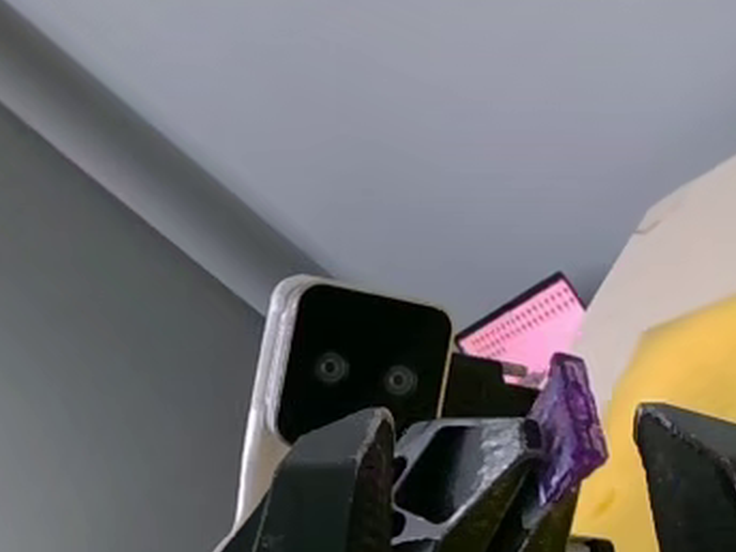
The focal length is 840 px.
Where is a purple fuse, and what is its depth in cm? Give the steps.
Location: (565, 407)
Opposite edges: (557, 354), (575, 487)
Size in pixels = √((575 - 557)² + (487 - 354)²) = 134 px
True size ≈ 1.6 cm
Distance from the camera = focal length × true size / size in pixels = 840 × 1.6 / 134 = 10.0 cm
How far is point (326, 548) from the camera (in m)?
0.069
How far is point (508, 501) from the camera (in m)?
0.103
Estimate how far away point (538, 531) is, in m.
0.102
